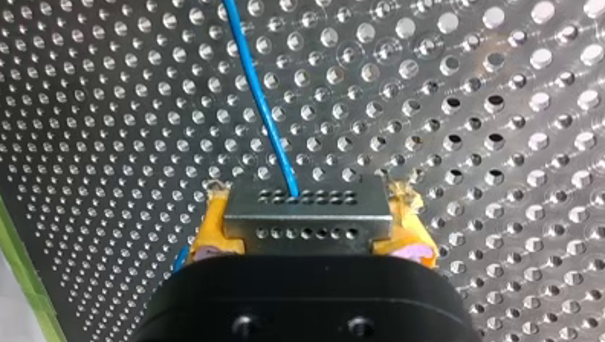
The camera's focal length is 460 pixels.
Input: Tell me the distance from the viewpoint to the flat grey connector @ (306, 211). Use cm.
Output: 12.1 cm
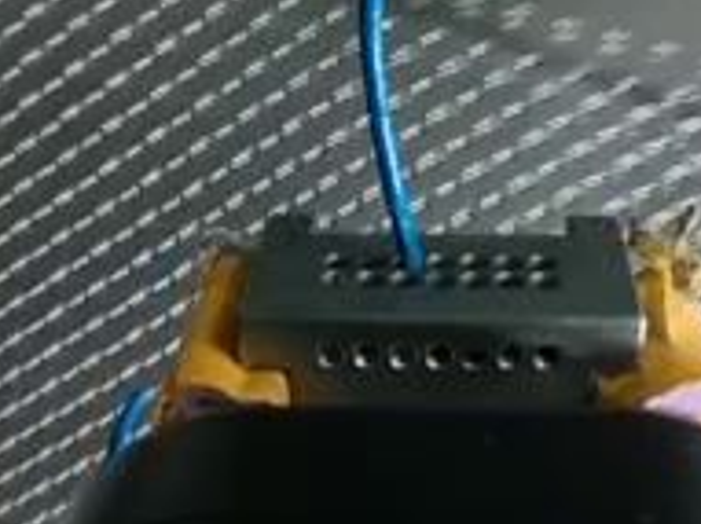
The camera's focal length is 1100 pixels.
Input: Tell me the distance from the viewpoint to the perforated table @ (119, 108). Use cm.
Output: 49.5 cm
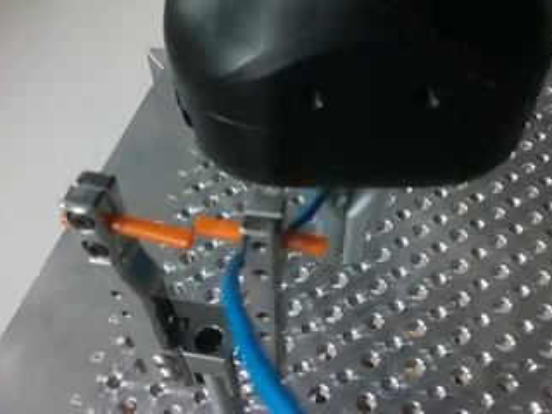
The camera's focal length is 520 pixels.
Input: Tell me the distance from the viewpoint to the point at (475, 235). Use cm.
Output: 27.8 cm
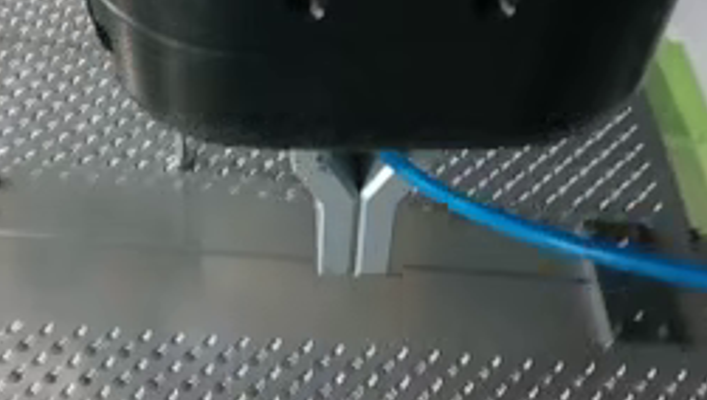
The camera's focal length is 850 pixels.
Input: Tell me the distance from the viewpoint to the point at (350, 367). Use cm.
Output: 53.3 cm
